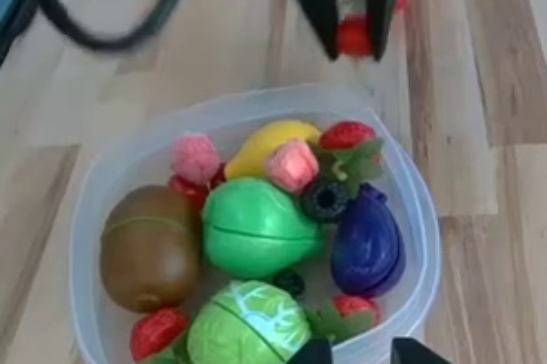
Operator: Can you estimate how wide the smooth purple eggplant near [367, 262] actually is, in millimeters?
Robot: 32
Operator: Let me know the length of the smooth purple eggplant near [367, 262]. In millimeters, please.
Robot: 55
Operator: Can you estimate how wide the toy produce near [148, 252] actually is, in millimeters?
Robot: 48
